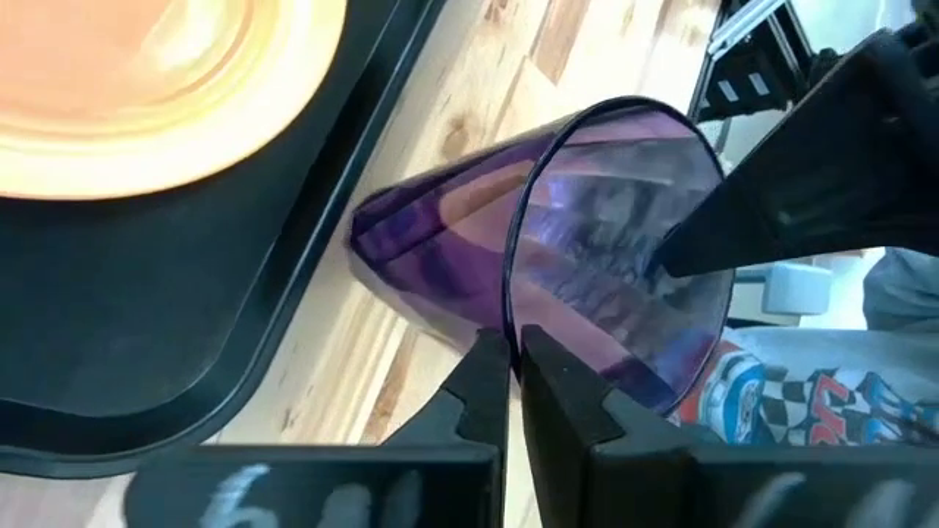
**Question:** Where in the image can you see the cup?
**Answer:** <589, 264>

